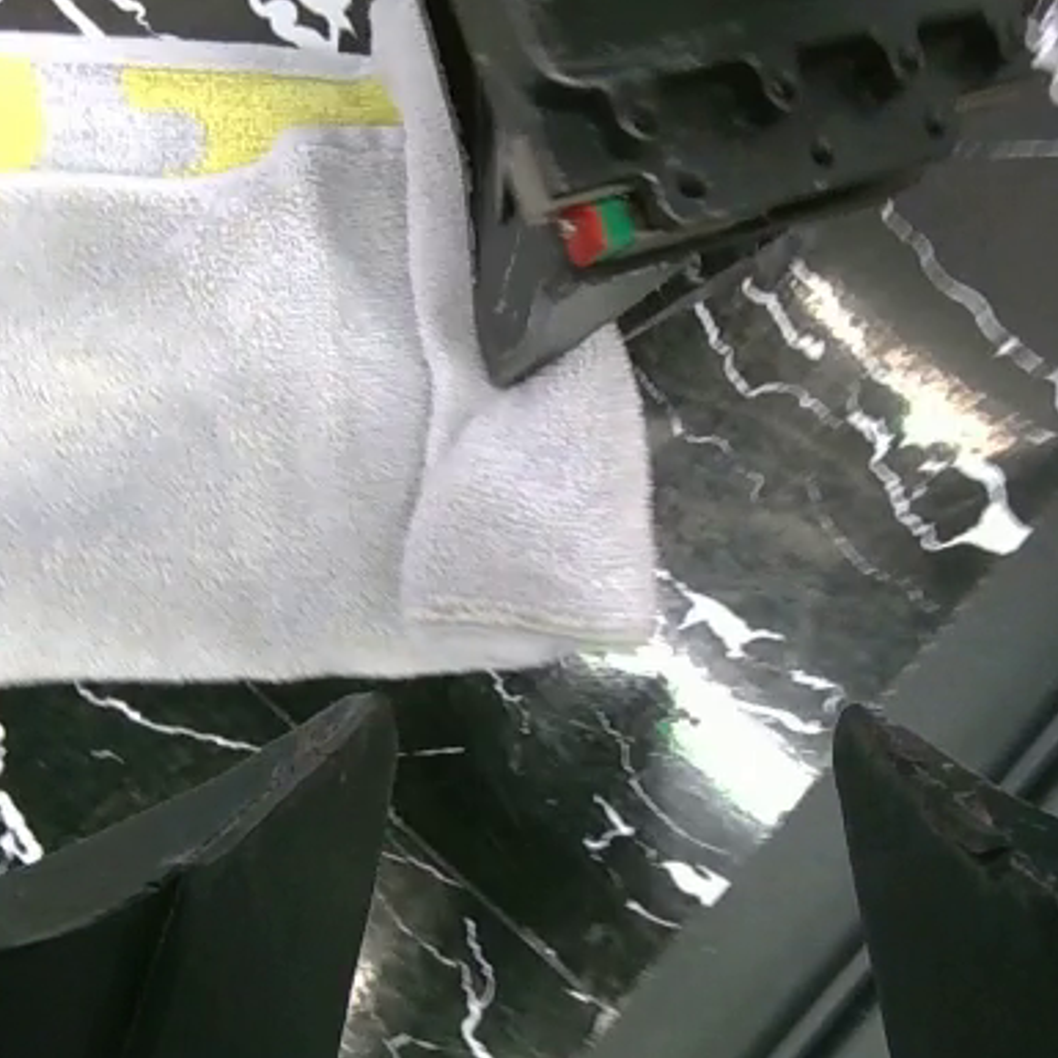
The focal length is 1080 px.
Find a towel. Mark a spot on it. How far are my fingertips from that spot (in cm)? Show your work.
Where the fingertips would meet: pixel (614, 740), depth: about 14.9 cm
Towel: pixel (119, 397), depth: about 22.1 cm
Forward = object depth - fingertip depth = 22.1 - 14.9 = 7.2 cm
Right of the fingertips: about -10.4 cm
Down from the fingertips: about -6.2 cm
Total distance = sqrt(forward^2 + right^2 + down^2) = sqrt(7.2^2 + (-10.4)^2 + (-6.2)^2) = 14.1 cm
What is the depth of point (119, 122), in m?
0.226
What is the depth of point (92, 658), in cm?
21.6
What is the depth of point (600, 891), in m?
0.233
